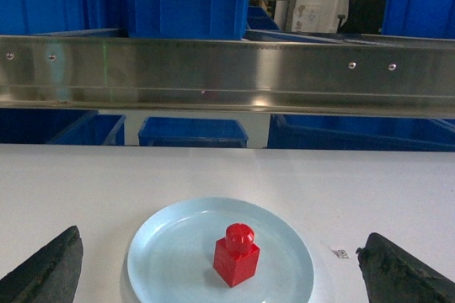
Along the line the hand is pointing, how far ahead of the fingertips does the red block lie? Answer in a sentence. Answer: Looking down the gripper's axis, the fingertips are behind the red block by 5.8 inches.
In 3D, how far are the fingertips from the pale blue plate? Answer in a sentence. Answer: The distance from the fingertips to the pale blue plate is 9.6 inches.
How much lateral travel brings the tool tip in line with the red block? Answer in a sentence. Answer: Relative to the jaws, the side-to-side position of the red block is 1.2 inches to the right.
